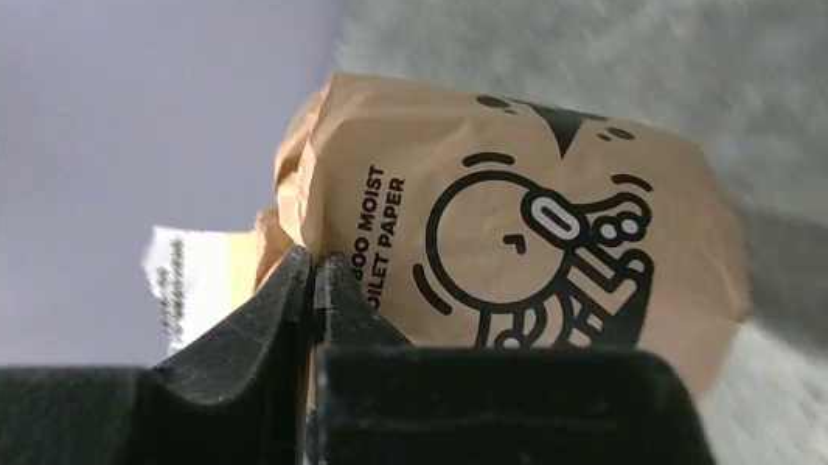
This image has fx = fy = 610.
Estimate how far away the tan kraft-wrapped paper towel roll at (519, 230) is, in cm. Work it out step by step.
Physical size ≈ 12.4 cm
Edge pixels: (276, 187), (744, 271)
Size in pixels = √((744 − 276)² + (271 − 187)²) = 475 px
Depth = focal length × physical size ÷ size in pixels = 610 × 12.4 ÷ 475 = 15.9 cm
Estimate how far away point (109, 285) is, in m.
0.664
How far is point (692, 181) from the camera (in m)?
0.161
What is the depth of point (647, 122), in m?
0.275
